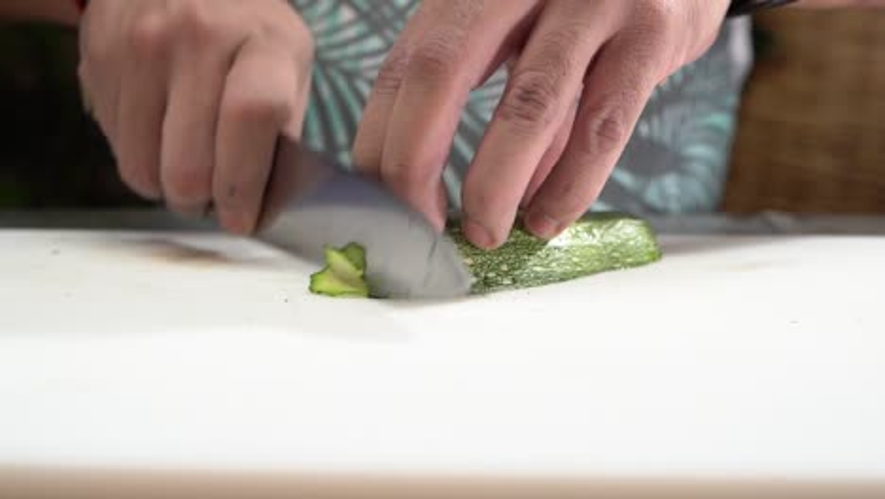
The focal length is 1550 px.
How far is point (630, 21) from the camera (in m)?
0.469
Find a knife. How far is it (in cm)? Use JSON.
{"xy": [360, 220], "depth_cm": 48.6}
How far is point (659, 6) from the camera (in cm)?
47.3
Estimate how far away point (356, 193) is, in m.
0.483
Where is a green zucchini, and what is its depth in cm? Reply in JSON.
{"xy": [519, 256], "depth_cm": 48.5}
